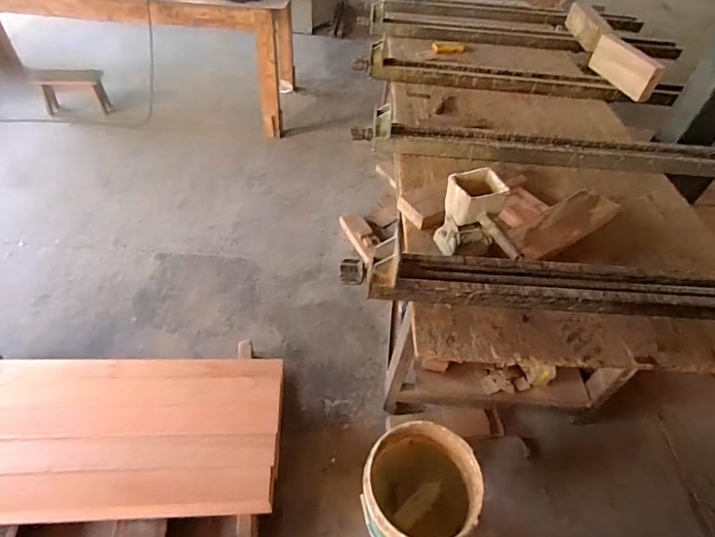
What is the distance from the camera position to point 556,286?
91.0cm

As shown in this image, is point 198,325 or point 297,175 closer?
point 198,325

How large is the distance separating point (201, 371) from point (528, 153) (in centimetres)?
119.1

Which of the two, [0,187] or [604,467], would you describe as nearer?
[604,467]

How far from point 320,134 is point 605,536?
7.427 feet

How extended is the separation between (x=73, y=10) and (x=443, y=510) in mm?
2627

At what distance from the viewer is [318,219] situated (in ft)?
6.892

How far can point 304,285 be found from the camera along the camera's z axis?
185.7 centimetres

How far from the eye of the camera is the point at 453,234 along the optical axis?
964 mm

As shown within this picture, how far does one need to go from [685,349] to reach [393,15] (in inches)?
69.54

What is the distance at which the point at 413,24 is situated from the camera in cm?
183.0

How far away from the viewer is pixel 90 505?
117.3 centimetres

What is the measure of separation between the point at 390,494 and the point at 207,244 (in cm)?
136.9

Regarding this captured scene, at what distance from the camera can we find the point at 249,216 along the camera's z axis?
2.137 metres

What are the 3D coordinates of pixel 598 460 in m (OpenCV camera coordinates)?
(0.821, 0.654, 1.453)

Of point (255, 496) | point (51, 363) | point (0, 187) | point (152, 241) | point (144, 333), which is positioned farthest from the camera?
point (0, 187)

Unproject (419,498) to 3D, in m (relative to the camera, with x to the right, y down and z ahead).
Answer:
(0.167, 0.623, 1.155)

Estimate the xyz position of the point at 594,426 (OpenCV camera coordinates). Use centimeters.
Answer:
(84.1, 55.8, 150.8)

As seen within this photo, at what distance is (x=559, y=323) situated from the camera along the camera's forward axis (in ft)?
2.892

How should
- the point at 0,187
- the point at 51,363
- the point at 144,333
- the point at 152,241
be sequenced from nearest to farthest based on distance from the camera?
the point at 51,363, the point at 144,333, the point at 152,241, the point at 0,187

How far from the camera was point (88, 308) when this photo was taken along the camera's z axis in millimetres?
1770

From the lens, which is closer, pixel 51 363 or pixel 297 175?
pixel 51 363

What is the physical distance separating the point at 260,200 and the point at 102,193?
78.9 cm
